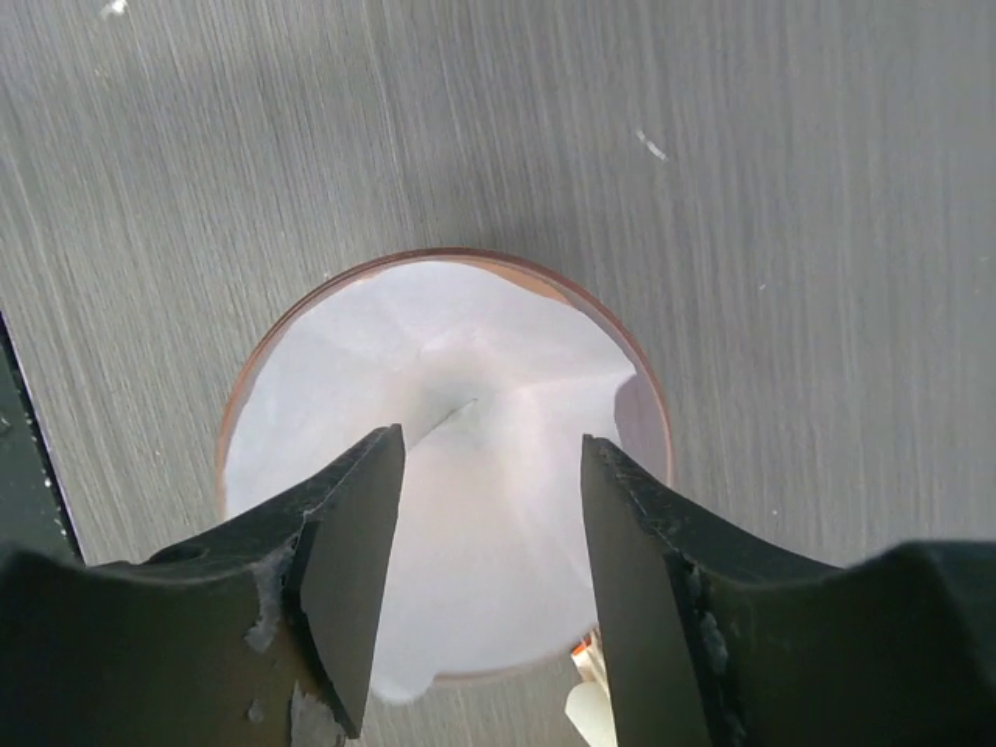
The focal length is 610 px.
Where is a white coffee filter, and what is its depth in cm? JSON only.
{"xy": [452, 512], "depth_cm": 19.3}
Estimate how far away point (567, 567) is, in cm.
17.3
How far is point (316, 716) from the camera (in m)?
0.09
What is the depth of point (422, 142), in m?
0.34
